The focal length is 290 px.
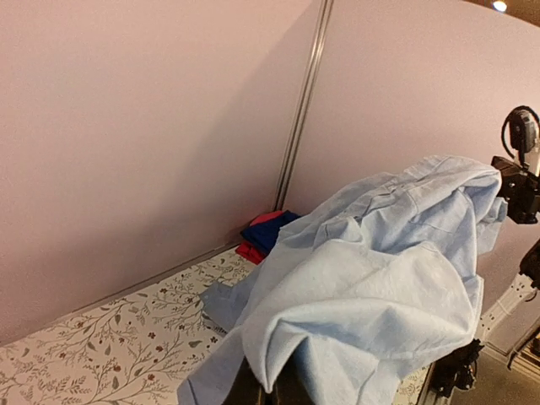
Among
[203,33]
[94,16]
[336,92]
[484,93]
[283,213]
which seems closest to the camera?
[94,16]

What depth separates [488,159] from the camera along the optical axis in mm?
617

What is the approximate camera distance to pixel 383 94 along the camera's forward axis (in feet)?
2.513

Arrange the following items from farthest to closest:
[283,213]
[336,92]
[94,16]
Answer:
[283,213] > [336,92] > [94,16]

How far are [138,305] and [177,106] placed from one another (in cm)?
47.9

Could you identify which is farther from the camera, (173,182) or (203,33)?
(173,182)

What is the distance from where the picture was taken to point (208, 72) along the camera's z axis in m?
0.597

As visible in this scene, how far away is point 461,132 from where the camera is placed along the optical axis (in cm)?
65.2

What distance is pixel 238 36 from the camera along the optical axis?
0.608 metres

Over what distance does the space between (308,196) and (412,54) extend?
0.590m

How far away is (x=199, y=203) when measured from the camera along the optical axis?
0.764 metres

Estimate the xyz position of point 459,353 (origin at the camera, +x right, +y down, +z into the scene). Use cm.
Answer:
(48.7, 39.2, 54.6)

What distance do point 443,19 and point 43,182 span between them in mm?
1020

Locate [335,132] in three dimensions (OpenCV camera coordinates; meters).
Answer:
(0.219, -0.215, 0.896)

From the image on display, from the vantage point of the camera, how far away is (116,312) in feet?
1.925

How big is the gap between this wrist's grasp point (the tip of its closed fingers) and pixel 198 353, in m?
0.562

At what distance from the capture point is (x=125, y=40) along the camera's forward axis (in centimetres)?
41.7

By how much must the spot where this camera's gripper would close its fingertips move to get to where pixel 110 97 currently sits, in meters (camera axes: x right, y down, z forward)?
(-0.286, -0.236, 0.357)

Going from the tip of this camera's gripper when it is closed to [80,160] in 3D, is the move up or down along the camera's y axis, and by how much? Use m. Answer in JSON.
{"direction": "up", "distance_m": 0.122}

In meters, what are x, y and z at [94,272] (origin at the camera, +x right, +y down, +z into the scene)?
(-0.399, 0.170, 0.570)

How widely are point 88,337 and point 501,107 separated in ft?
3.781

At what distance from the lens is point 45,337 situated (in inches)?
17.90

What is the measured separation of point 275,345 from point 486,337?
2.366 feet

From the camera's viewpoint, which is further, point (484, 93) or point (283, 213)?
point (283, 213)

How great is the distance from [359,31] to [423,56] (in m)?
0.213

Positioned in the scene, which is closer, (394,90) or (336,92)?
(394,90)

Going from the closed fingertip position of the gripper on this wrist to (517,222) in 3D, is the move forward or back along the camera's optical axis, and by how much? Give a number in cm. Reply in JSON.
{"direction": "forward", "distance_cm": 19.5}
